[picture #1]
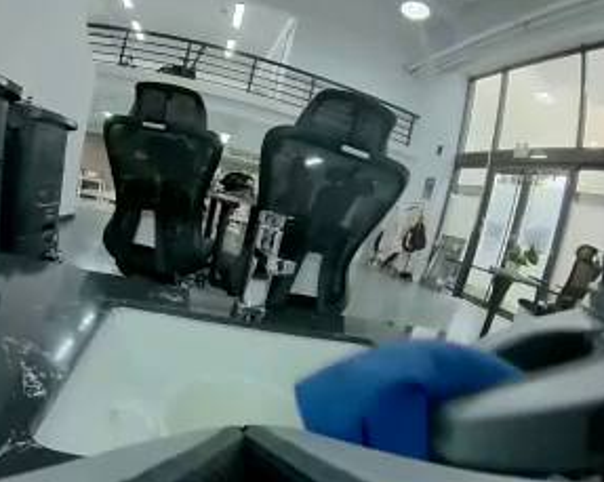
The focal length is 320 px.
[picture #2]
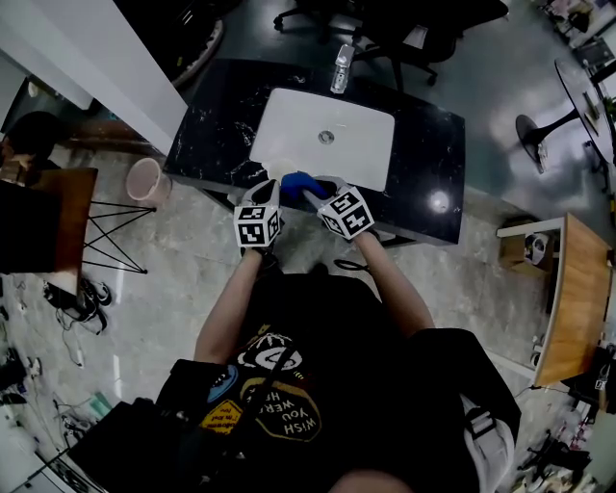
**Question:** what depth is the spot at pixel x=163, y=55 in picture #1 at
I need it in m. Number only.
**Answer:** 5.02

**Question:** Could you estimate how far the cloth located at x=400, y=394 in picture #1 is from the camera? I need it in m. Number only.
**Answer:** 0.11

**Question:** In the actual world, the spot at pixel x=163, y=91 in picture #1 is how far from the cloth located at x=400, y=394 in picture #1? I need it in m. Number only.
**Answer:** 1.26

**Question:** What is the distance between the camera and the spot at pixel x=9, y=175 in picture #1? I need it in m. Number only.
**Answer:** 1.17

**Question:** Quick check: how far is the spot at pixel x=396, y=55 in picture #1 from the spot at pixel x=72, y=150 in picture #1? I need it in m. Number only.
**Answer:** 5.85

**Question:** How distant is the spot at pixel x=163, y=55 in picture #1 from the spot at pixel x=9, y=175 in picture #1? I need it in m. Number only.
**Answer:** 5.01

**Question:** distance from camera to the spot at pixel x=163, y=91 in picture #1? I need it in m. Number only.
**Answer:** 1.06

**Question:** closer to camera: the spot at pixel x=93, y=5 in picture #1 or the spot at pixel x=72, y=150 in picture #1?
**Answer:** spot at pixel x=72, y=150 in picture #1

